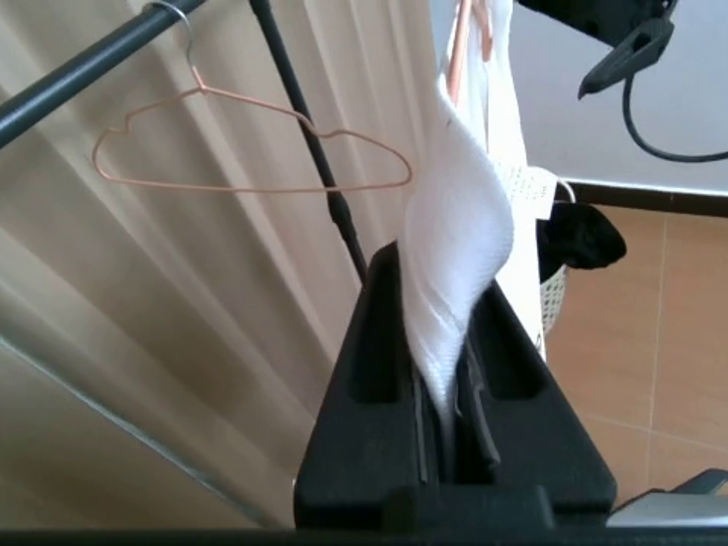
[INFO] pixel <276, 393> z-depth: 112.2 cm
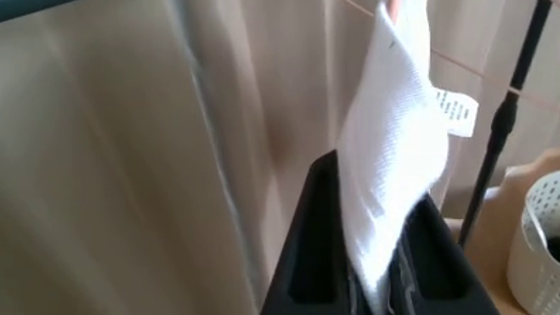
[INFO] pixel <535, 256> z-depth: 111.3 cm
